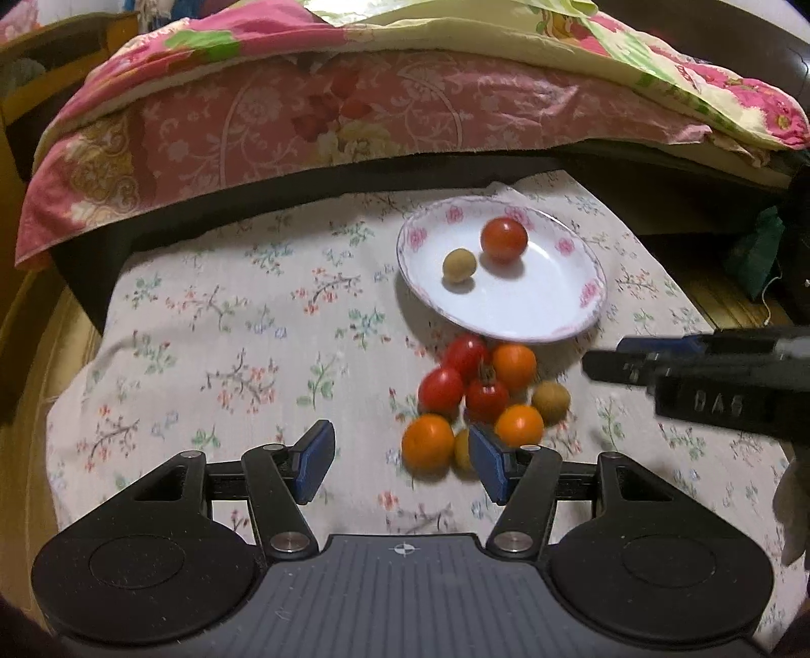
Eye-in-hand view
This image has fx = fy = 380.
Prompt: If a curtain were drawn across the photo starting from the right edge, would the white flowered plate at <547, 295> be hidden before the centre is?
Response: Yes.

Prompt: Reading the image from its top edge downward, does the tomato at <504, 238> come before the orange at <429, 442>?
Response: Yes.

